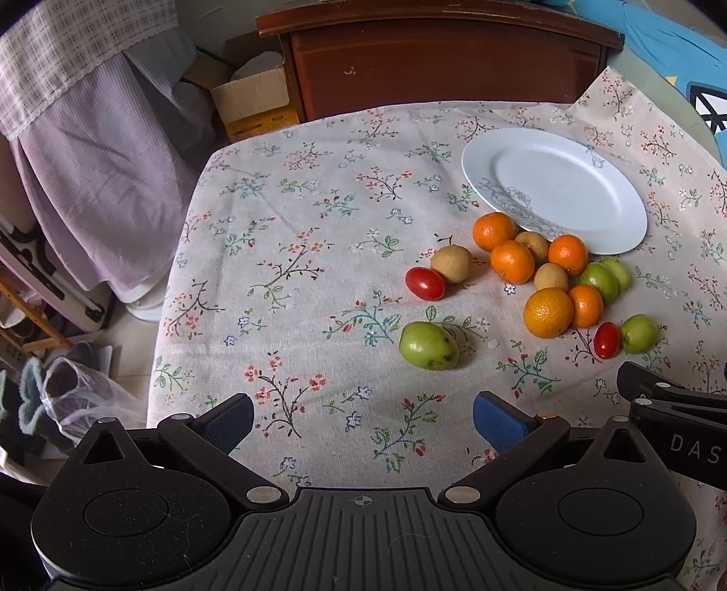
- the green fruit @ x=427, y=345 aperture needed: 1.4 in
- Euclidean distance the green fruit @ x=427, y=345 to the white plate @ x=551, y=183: 9.5 in
